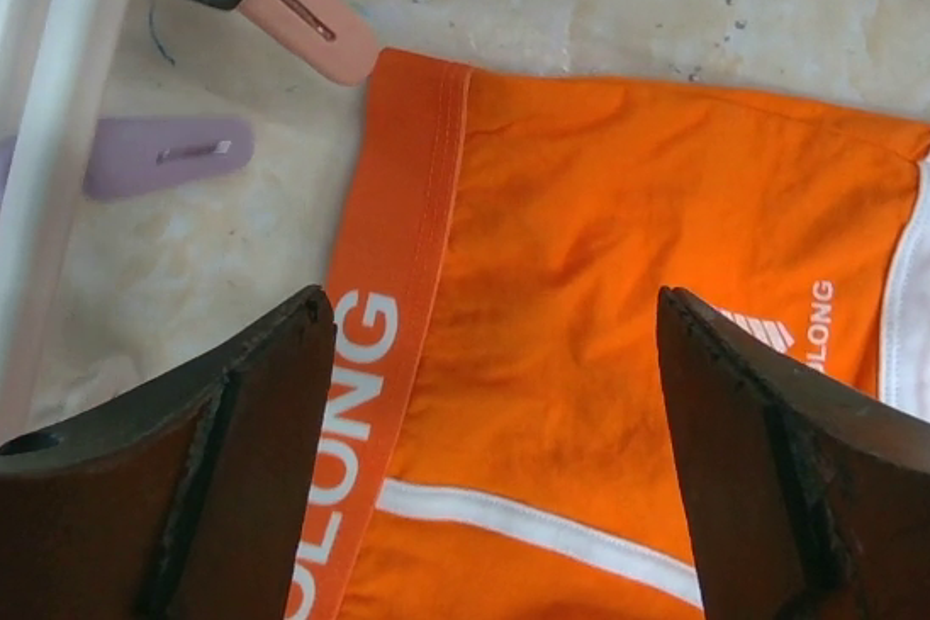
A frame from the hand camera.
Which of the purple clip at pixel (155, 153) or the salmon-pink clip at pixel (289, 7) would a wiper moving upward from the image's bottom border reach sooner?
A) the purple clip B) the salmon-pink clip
A
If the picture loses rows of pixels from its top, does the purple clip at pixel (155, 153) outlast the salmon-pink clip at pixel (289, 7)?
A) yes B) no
A
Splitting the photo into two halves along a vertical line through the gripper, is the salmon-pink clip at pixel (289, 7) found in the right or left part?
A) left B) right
A
